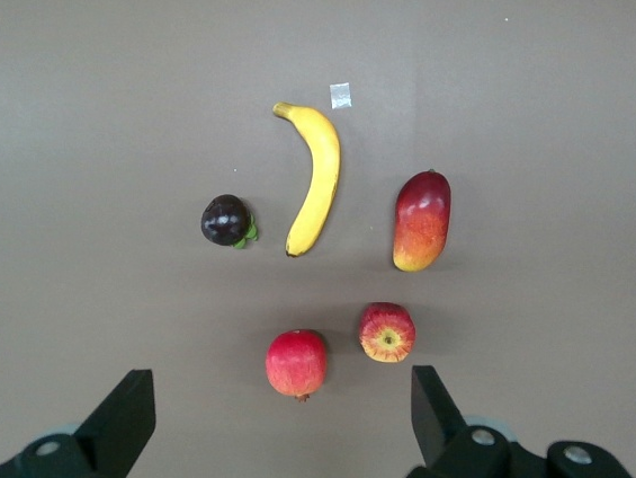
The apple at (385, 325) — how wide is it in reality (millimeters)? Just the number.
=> 63
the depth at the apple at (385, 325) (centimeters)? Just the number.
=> 50.0
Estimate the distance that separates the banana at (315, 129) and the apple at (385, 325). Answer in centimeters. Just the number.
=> 24.1
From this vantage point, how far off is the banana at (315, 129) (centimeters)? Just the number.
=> 51.5
